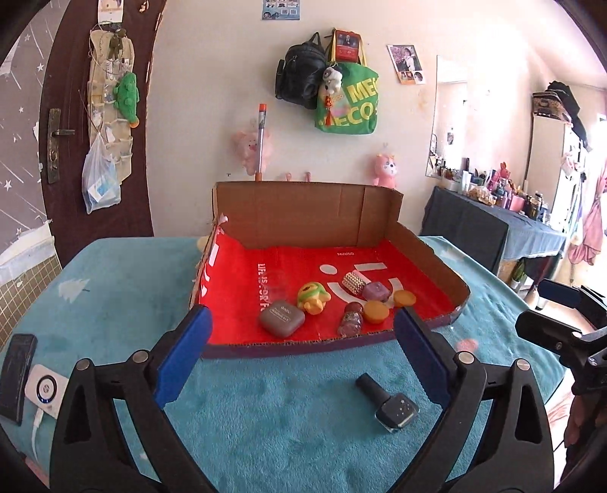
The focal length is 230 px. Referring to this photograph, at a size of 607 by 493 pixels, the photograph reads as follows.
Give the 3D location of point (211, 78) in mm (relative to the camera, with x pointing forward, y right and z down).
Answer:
(972, -487, -884)

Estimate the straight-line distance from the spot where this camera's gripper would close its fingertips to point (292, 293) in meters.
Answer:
0.217

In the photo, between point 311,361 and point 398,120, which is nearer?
point 311,361

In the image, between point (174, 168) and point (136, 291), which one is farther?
point (174, 168)

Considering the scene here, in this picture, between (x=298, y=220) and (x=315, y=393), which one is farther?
(x=298, y=220)

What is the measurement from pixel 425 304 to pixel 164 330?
0.385 meters

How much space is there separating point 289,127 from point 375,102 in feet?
1.558

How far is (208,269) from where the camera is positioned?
0.317 meters

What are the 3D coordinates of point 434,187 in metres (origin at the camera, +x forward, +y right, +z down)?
(1.379, 0.905, -0.373)

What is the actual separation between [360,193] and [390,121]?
103.4cm

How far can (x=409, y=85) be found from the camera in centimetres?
107.7

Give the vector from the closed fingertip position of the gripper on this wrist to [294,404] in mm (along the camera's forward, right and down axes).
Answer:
(60, -7, 125)

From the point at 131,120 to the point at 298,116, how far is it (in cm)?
87.1

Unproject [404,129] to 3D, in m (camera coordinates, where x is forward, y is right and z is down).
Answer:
(1.204, 0.622, -0.679)

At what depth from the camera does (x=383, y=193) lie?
17.80 inches

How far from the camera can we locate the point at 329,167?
1275 mm

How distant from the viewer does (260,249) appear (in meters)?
0.460

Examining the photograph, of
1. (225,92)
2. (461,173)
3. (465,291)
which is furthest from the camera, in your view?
(461,173)

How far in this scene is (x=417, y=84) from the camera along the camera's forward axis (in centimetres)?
107.1

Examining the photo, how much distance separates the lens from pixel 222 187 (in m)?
0.395

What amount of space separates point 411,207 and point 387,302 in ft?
4.259

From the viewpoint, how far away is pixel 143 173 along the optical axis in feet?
3.645

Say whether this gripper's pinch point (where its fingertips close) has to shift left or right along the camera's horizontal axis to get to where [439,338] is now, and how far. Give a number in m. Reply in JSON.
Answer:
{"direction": "right", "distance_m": 0.055}

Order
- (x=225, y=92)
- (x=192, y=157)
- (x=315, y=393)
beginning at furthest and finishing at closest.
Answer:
(x=192, y=157) → (x=225, y=92) → (x=315, y=393)

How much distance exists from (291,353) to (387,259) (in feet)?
0.988

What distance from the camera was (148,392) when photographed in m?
0.048

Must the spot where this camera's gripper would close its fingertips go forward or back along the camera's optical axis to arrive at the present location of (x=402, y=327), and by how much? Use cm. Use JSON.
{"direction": "back", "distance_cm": 3.1}
